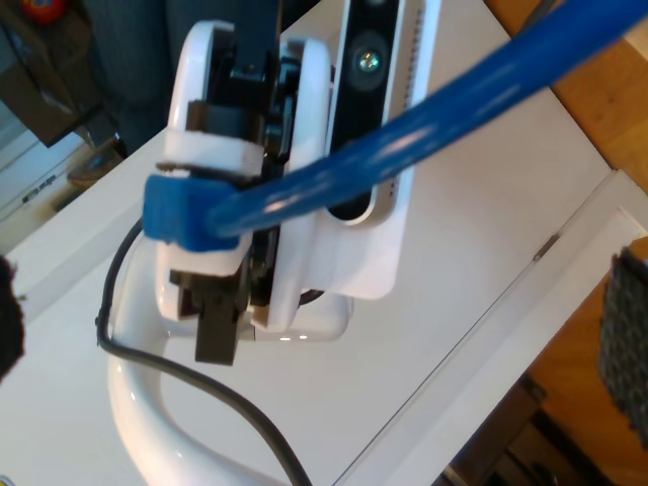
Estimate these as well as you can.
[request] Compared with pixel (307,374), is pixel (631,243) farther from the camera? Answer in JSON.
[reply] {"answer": true}
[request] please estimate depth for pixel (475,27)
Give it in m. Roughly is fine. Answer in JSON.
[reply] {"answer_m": 1.8}
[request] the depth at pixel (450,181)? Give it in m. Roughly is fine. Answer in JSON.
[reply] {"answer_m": 1.8}
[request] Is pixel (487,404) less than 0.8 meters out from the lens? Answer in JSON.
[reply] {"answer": false}
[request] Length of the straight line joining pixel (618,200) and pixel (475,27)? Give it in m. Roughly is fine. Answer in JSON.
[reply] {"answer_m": 0.7}
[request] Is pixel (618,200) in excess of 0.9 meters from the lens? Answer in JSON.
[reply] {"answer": true}
